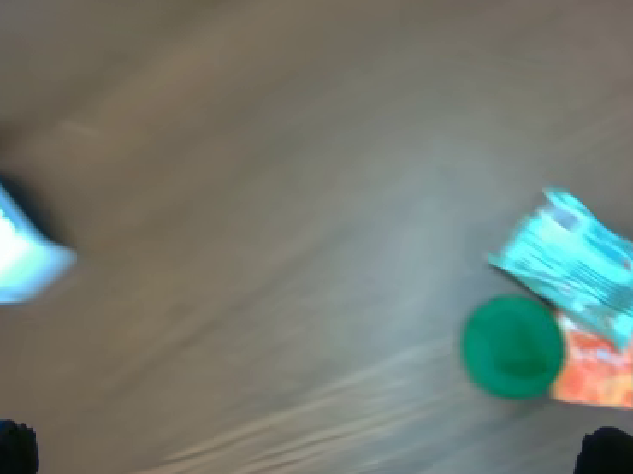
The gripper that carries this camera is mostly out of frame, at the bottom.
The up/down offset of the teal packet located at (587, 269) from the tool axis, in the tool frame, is 10.4 cm down.
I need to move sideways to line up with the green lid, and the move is 12.3 cm right.
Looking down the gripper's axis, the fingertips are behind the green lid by 22.7 cm.
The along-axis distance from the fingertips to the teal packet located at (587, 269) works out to 28.2 cm.
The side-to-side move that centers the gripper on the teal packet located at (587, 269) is 18.9 cm right.
